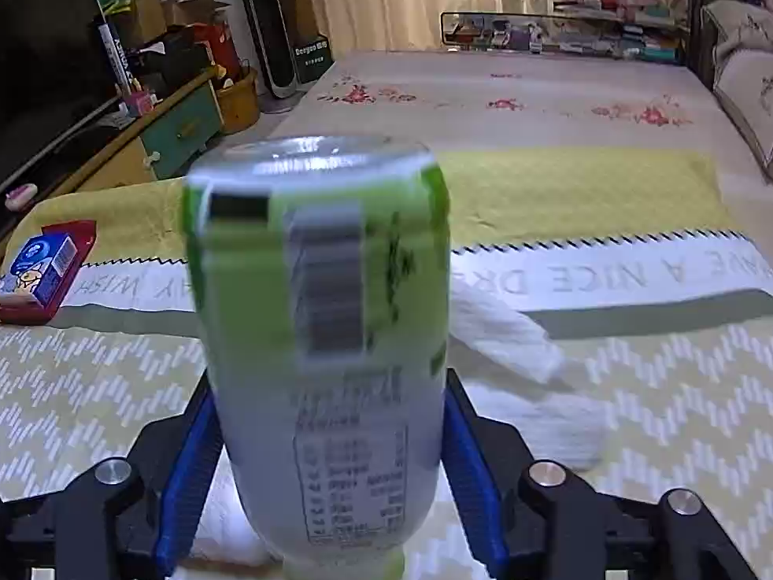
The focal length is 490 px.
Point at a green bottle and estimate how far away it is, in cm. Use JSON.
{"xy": [326, 345], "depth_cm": 8.1}
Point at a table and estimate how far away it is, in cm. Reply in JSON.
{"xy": [688, 455], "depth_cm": 17.1}
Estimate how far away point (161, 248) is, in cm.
36.8
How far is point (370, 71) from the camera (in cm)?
208.7
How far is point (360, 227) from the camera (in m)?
0.075
